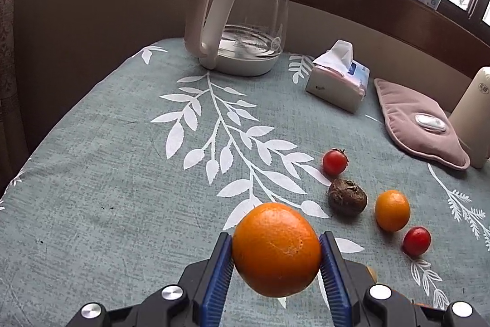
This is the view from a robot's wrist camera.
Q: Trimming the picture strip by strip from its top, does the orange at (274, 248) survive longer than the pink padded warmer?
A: yes
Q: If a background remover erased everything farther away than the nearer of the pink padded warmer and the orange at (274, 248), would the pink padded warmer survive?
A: no
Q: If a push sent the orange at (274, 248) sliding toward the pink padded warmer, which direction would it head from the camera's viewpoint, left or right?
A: right
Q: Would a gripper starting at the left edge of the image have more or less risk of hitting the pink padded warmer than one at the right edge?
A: less
